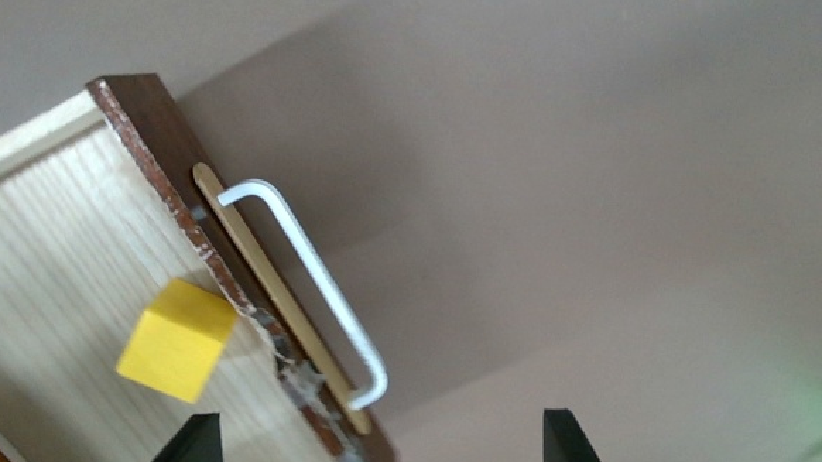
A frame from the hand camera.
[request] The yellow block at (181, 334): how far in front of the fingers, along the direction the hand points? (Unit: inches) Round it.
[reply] Around 6 in forward.
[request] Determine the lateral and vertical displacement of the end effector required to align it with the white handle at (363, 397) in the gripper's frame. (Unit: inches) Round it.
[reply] Move 1 in left and 3 in down.
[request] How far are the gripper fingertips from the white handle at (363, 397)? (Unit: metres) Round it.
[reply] Approximately 0.20 m.
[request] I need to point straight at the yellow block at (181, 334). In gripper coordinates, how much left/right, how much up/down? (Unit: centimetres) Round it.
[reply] Shift 12 cm left and 2 cm down.
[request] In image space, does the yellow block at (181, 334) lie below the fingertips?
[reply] No.
